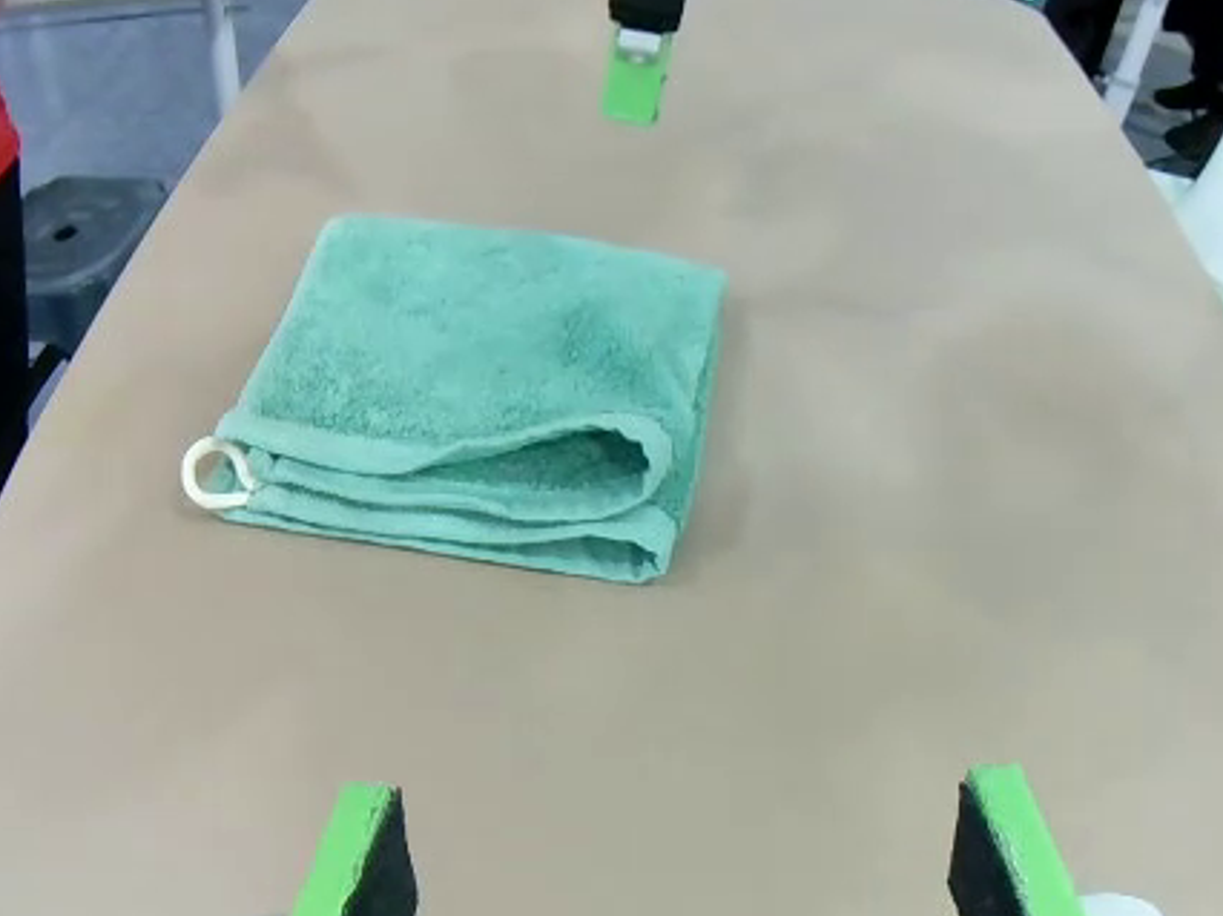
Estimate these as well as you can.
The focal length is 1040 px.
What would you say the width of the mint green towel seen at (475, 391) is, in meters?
Around 0.181 m across.
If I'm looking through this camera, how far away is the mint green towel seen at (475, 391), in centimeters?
Its depth is about 40.6 cm.
